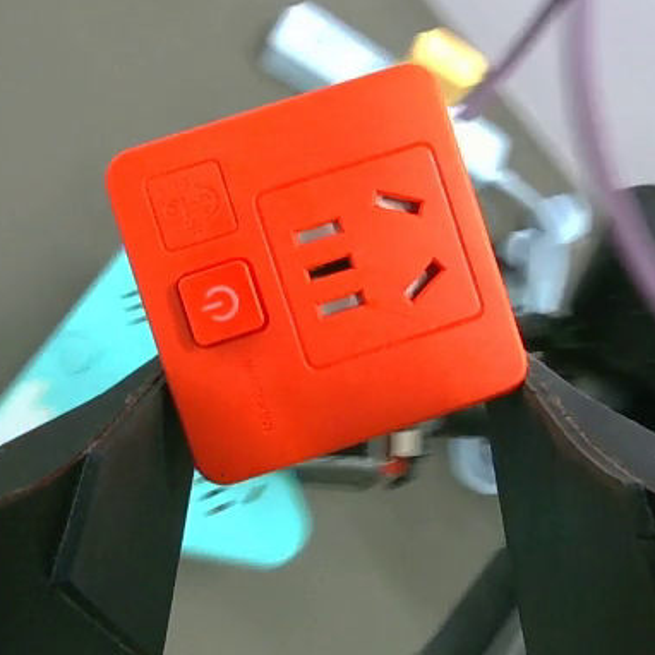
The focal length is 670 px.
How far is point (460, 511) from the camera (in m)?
0.381
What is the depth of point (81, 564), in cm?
8.0
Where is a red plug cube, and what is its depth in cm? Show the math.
Pixel: (316, 290)
Edges: (150, 327), (483, 220)
Size in the image = sqrt((483 - 150)^2 + (327 - 220)^2) = 350 px
Actual size: about 5.8 cm
Distance = focal length * actual size / size in the image = 670 * 5.8 / 350 = 11.1 cm
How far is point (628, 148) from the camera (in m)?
0.546
